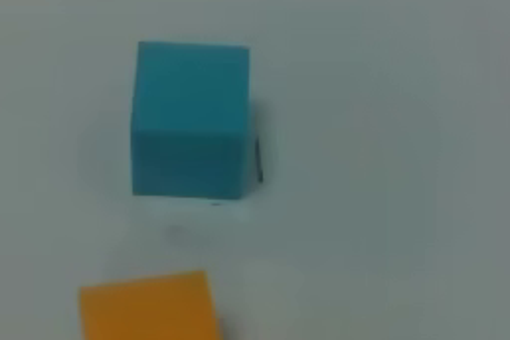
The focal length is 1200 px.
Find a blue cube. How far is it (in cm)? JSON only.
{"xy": [190, 109], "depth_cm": 41.6}
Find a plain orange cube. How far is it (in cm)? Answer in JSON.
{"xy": [151, 329], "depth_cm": 36.7}
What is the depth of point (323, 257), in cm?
43.2
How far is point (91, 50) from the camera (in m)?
0.483
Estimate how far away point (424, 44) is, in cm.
49.6
